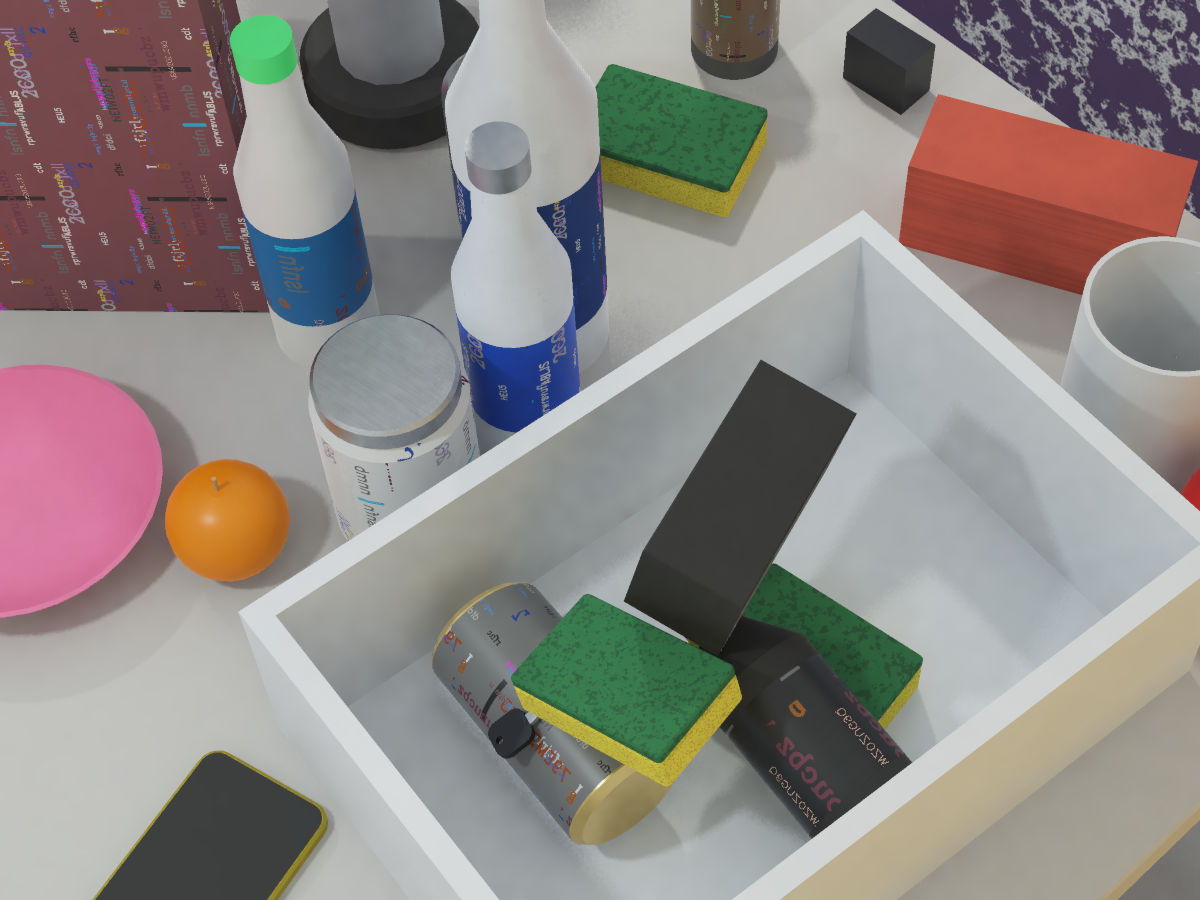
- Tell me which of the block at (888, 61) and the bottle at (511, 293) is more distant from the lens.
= block
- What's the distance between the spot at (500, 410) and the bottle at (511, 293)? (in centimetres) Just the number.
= 9.5
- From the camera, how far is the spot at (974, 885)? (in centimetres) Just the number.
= 101.8
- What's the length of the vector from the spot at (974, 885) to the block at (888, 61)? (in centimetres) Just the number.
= 50.6
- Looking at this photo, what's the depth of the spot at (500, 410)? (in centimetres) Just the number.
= 111.1
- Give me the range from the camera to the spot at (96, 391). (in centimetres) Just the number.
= 116.2
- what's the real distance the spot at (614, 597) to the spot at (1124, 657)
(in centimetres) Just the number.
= 26.8
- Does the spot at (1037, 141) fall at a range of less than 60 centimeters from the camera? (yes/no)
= no
